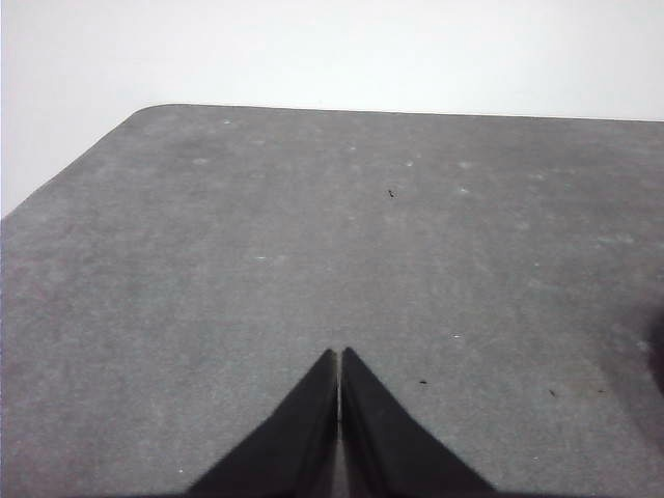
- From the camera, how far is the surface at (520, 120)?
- 0.694 m.
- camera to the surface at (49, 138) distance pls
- 0.719 m.
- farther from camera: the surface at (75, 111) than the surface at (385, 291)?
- Yep.
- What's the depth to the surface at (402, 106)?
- 0.703 m.
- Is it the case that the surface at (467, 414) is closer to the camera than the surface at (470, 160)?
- Yep.
